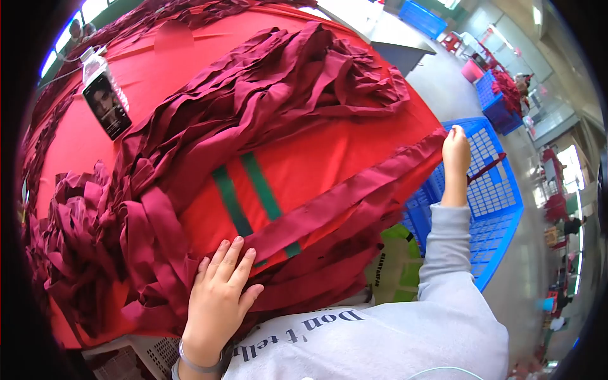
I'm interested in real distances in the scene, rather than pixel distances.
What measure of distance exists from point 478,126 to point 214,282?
1.69 metres

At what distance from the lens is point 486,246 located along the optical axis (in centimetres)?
81.0

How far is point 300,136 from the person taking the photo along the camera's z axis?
0.33m

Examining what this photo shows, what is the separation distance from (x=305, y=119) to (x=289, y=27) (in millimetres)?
415

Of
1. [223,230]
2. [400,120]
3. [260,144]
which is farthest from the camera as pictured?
[400,120]

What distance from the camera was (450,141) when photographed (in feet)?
1.03

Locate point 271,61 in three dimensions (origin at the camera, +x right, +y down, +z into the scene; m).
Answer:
(-0.093, -0.278, 0.331)

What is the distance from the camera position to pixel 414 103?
42.9 centimetres

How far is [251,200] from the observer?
0.28m

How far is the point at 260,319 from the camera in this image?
0.26 m

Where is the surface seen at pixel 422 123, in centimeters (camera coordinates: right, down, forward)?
(27.1, -18.0, 41.8)

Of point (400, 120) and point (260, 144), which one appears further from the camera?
point (400, 120)

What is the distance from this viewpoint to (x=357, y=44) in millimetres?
482

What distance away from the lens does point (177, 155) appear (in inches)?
9.17

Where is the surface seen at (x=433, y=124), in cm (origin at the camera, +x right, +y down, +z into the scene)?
(31.7, -18.8, 43.3)

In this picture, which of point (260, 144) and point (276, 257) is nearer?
point (276, 257)

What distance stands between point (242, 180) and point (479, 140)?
1.63 m

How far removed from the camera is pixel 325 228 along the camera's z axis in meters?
0.29

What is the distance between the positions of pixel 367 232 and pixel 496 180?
1447mm

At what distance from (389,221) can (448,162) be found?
21.2cm

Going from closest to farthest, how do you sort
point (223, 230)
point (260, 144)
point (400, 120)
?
point (223, 230)
point (260, 144)
point (400, 120)

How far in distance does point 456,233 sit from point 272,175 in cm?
34.5
